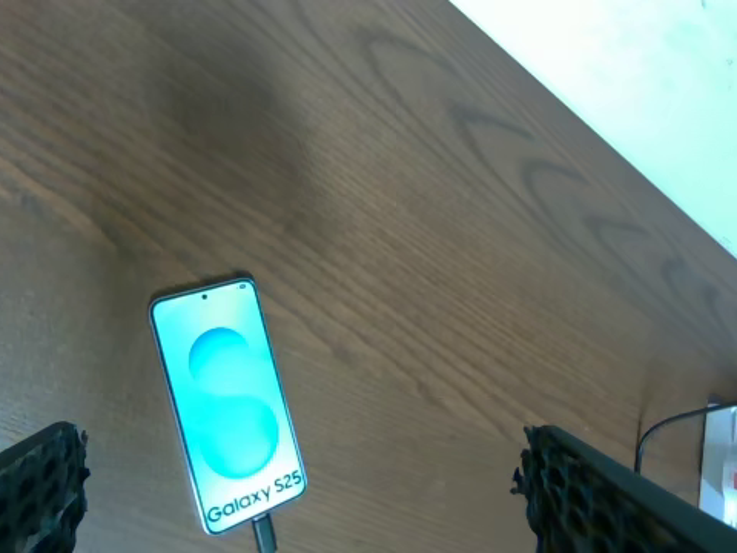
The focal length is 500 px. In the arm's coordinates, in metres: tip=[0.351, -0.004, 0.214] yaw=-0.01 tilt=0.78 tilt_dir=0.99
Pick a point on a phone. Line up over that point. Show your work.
Phone: pixel (208, 320)
Spot straight below the gripper: (118, 394)
Error right in the image ≈ 0.049 m
Error up in the image ≈ 0.044 m
Image right, in the arm's axes = (cos(yaw), sin(yaw)) = (cos(-0.01), sin(-0.01)) = (1.000, -0.010)
Image up, in the arm's axes = (-sin(yaw), cos(yaw)) = (0.010, 1.000)
Move = error right × image right + error up × image up = 0.049 × (1.000, -0.010) + 0.044 × (0.010, 1.000) = (0.049, 0.044) m
Goal = tip + move = (0.351, -0.004) + (0.049, 0.044) = (0.400, 0.040) m
Length of the move = √(0.049² + 0.044²) = 0.066 m
Lined up already (within 0.02 m)? 0.066 ≥ 0.02, so no
